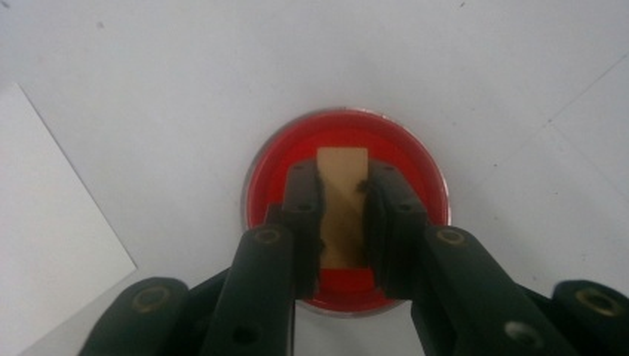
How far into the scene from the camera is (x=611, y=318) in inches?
2.12

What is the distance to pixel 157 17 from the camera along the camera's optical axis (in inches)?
5.89

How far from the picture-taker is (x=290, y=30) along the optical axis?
0.15 meters

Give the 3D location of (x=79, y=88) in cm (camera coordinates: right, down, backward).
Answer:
(-10.4, -4.0, -14.2)

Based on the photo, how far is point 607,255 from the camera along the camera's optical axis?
135mm

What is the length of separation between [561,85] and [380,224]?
13.1 cm

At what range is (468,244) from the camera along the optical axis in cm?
6.9

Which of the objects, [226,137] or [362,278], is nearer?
[362,278]

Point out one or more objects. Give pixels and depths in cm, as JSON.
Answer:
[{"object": "small tan block", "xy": [341, 202], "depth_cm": 9.7}]

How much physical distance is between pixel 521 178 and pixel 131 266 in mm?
168

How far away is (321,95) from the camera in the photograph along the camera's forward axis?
0.14 metres

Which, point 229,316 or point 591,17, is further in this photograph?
point 591,17

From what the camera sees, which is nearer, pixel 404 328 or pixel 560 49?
pixel 404 328

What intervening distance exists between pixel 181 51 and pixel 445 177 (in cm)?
13.1

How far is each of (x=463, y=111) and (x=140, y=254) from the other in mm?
151

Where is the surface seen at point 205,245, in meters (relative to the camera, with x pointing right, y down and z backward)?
(-0.044, 0.028, -0.131)

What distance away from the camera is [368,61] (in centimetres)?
14.8

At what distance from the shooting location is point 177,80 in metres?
0.14
